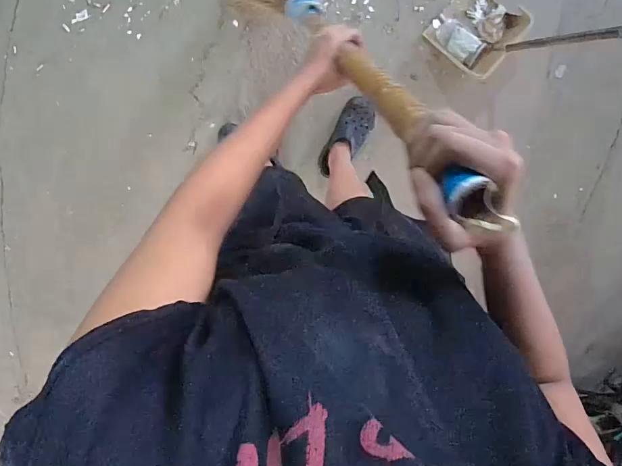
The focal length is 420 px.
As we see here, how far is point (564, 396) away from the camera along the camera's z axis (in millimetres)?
297

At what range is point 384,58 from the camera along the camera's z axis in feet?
3.555

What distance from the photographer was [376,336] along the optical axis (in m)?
0.232

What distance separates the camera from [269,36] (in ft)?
3.524

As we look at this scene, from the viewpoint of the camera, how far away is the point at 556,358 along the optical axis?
1.019 ft

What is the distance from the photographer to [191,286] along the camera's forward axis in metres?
0.264

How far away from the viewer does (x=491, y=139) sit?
23.6 centimetres

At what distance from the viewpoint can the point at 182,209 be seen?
33.4cm

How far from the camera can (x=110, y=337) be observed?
0.164 m
